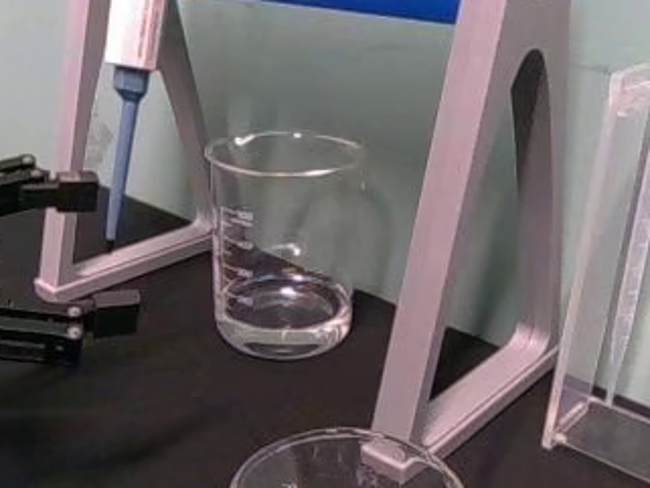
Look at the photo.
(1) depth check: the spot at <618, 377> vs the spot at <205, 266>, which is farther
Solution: The spot at <205, 266>
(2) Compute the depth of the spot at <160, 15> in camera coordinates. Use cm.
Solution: 44.3 centimetres
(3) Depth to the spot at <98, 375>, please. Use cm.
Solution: 44.7 centimetres
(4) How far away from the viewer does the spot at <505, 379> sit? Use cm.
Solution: 43.4 centimetres
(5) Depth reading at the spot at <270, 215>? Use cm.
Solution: 43.9 centimetres
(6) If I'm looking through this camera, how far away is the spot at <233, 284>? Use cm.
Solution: 46.3 centimetres
